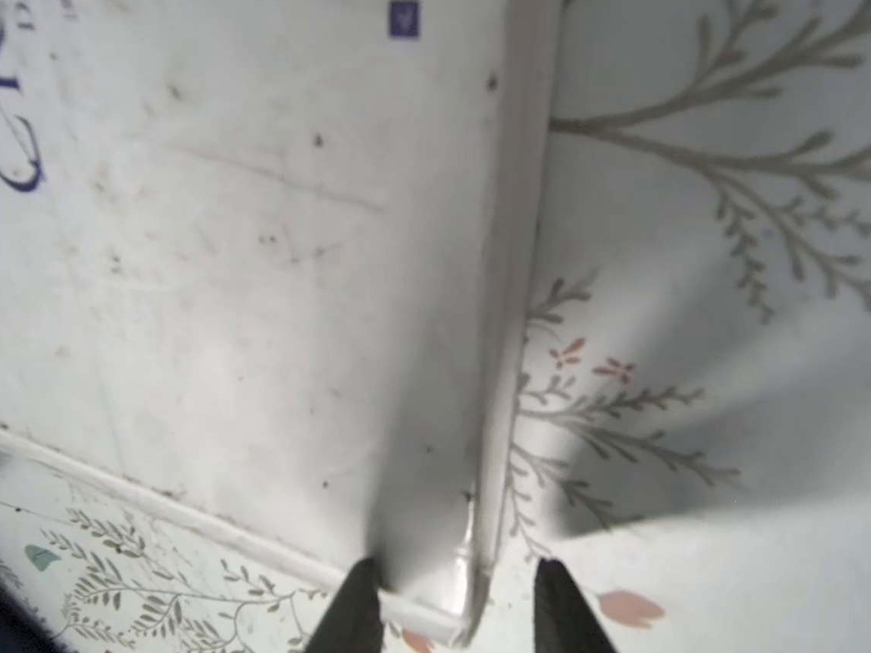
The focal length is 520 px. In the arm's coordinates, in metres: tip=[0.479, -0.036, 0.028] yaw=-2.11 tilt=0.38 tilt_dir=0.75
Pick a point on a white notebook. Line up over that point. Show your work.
White notebook: pixel (152, 98)
Going straight down, the gripper lands at: (455, 590)
Offset right in the image ≈ -0.047 m
Offset up in the image ≈ 0.079 m
Image right, in the arm's axes = (cos(yaw), sin(yaw)) = (cos(-2.11), sin(-2.11)) = (-0.513, -0.858)
Image up, in the arm's axes = (-sin(yaw), cos(yaw)) = (0.858, -0.513)
Move = offset right × image right + offset up × image up = -0.047 × (-0.513, -0.858) + 0.079 × (0.858, -0.513) = (0.092, 0.000) m
Goal = tip + move = (0.479, -0.036) + (0.092, 0.000) = (0.571, -0.036) m
Distance to move = √(0.092² + 0.000²) = 0.092 m
Already lined up (within 0.02 m)? 0.092 ≥ 0.02, so no
